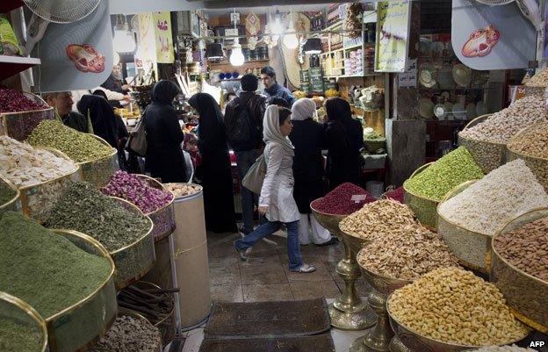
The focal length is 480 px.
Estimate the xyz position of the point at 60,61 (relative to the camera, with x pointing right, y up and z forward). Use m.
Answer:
(-1.65, 0.89, 3.67)

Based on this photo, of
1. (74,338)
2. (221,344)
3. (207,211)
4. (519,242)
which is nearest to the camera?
(74,338)

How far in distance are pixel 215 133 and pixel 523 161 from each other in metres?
4.12

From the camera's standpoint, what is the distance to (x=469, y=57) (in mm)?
4008

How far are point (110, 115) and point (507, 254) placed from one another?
454 centimetres

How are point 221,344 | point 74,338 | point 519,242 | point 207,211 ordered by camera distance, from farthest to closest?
point 207,211 → point 221,344 → point 519,242 → point 74,338

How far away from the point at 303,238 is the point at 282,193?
1.19m

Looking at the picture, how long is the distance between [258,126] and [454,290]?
13.5 feet

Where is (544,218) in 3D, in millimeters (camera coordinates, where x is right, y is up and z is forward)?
(1164, -182, 2049)

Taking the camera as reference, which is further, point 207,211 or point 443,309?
point 207,211

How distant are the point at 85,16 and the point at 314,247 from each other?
11.6ft

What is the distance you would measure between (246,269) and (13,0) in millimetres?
3301

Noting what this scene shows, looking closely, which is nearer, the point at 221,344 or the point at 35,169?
the point at 35,169

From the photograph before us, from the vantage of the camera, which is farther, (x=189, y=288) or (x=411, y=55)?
(x=411, y=55)

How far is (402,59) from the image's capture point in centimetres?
600

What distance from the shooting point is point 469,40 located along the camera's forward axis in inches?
158

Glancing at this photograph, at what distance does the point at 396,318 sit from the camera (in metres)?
2.05

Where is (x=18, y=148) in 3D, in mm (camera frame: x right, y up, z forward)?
(-1176, 125, 2184)

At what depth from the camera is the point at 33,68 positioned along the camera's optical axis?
367 cm

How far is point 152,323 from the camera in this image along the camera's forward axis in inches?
118

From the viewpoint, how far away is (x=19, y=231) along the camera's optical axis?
167 centimetres

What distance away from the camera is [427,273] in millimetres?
2324

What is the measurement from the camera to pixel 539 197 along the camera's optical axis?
217 cm
